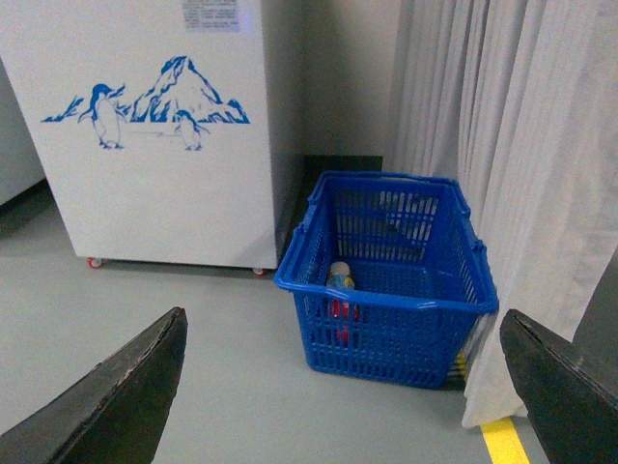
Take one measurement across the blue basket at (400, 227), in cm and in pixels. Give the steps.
Actual size ≈ 33.0 cm
Opposite edges: (280, 265), (493, 289)
Apparent size = √((493 - 280)² + (289 - 265)²) = 214 px
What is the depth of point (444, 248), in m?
0.847
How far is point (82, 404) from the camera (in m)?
0.067
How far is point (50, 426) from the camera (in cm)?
6.3
